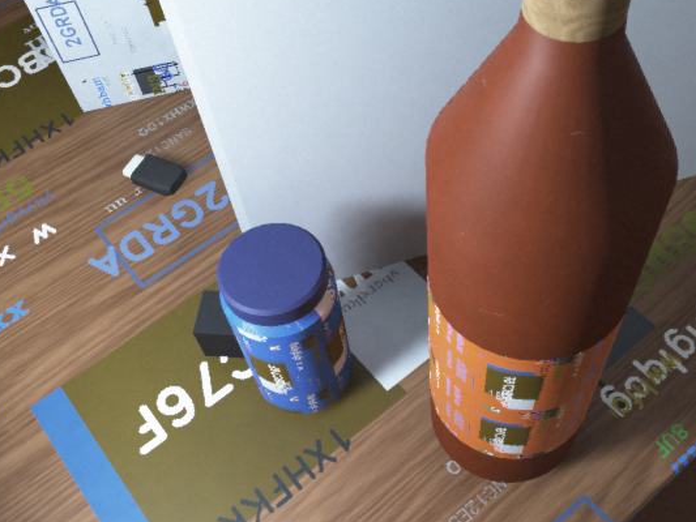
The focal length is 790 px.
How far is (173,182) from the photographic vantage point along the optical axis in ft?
1.917

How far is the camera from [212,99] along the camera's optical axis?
379 millimetres

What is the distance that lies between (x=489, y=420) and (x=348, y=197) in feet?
0.525

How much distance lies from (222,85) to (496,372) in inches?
7.24

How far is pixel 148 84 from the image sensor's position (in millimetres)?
640

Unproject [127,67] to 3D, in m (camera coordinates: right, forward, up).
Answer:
(-0.173, 0.623, 0.152)

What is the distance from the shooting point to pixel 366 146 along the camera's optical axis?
43.6 centimetres

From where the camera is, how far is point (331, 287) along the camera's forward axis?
1.336 ft

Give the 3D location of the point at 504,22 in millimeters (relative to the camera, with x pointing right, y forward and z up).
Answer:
(78, 392, 119)

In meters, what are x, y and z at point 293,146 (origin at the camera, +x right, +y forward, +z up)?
(-0.029, 0.420, 0.061)

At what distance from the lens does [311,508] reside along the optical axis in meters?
0.450

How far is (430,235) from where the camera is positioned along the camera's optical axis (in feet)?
1.006

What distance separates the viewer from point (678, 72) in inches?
18.08

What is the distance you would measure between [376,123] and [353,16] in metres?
0.073

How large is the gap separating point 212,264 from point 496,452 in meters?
0.245

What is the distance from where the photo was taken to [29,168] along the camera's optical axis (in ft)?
2.036
